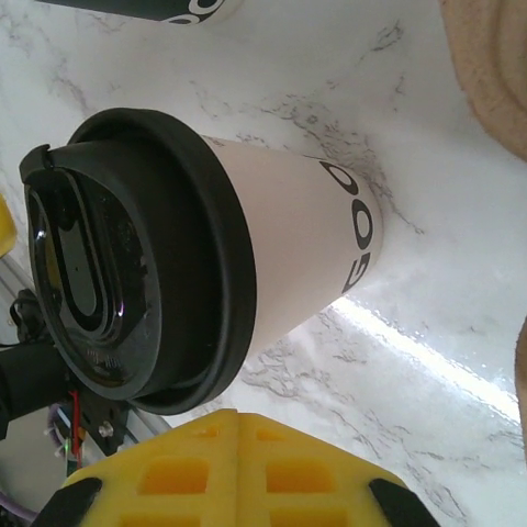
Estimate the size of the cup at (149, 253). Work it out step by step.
Real size ≈ 9.2 cm
Edges: (51, 331), (278, 151)
Apparent size = √((278 - 51)² + (331 - 151)²) = 290 px
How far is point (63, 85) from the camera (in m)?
0.346
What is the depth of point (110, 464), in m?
0.068
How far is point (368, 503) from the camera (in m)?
0.057
